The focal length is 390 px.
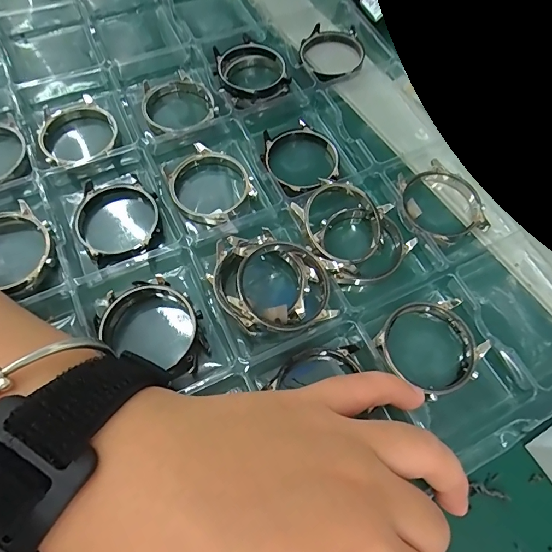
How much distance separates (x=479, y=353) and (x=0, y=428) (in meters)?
0.195

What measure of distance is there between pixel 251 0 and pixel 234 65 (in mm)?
64

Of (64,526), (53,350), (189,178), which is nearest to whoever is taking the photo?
(64,526)

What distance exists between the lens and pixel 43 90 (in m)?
0.251

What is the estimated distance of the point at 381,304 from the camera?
0.213m

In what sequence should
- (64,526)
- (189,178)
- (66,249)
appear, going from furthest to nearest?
(189,178) → (66,249) → (64,526)

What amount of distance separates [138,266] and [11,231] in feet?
0.255

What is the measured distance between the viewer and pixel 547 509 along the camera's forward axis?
0.173m

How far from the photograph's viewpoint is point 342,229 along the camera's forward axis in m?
0.229

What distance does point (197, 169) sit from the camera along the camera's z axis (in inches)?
9.61

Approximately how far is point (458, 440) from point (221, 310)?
0.129m

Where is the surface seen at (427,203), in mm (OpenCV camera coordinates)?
(93, -45, 238)

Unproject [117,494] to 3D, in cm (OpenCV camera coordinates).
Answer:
(-4.2, 5.8, 10.3)

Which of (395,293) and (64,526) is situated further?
(395,293)

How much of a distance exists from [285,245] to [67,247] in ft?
0.378

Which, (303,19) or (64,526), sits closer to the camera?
(64,526)

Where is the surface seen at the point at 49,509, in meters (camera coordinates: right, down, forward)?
(-0.058, 0.059, 0.099)

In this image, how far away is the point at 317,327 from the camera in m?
0.188

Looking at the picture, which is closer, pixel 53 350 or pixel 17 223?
pixel 53 350

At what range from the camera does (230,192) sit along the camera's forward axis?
237mm

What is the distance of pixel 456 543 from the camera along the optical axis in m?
0.167

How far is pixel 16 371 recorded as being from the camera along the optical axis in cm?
11.5

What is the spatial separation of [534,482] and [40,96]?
0.351 metres
